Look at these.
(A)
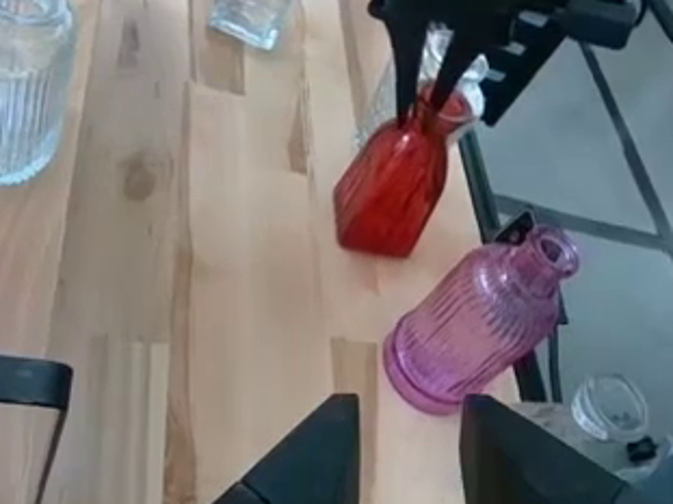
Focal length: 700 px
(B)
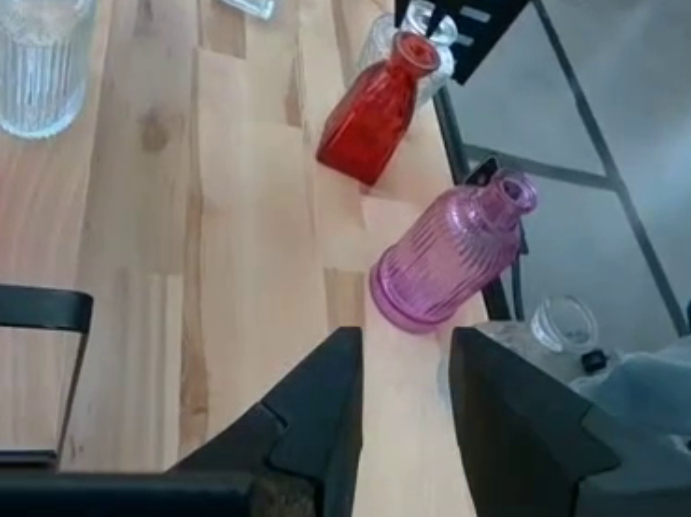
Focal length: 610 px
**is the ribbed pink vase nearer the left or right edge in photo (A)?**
Right

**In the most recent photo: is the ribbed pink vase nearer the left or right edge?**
Right

